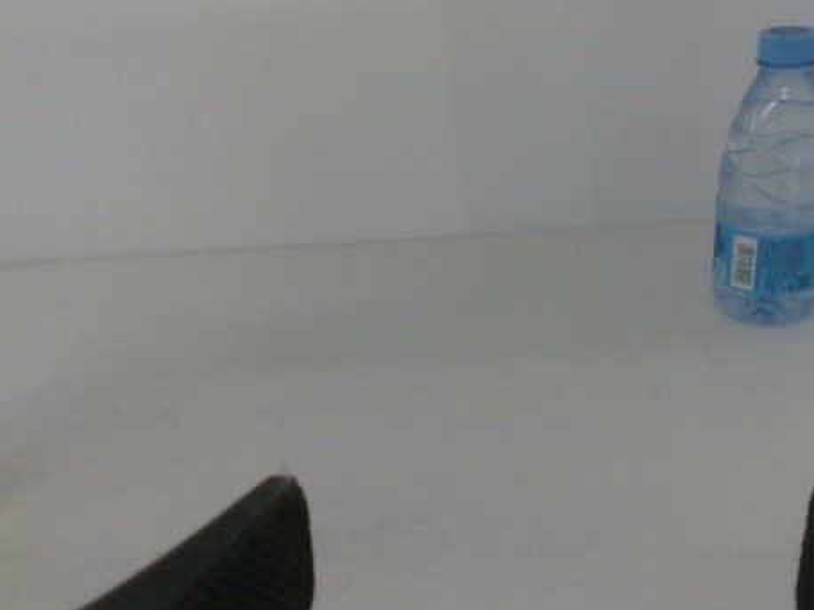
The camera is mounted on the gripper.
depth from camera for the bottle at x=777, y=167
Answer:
That's 43.6 cm.
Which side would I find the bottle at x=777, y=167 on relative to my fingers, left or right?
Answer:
The bottle at x=777, y=167? right.
